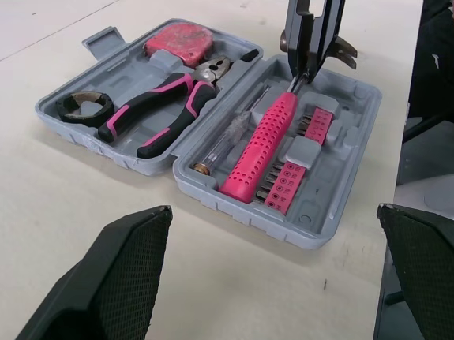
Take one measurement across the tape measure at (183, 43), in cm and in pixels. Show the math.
Real span ≈ 5.9 cm
Edge pixels: (154, 35), (208, 50)
Apparent span = √((208 - 154)² + (50 - 35)²) = 56 px
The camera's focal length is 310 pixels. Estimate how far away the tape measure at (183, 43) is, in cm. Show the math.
Distance from the camera = focal length · real span / apparent span = 310 · 5.9 / 56 = 32.7 cm
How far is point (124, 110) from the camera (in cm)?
24.2
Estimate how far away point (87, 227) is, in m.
0.207
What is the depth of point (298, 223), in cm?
21.3
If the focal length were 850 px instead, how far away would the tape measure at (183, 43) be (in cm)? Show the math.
Distance from the camera = focal length · real span / apparent span = 850 · 5.9 / 56 = 89.6 cm
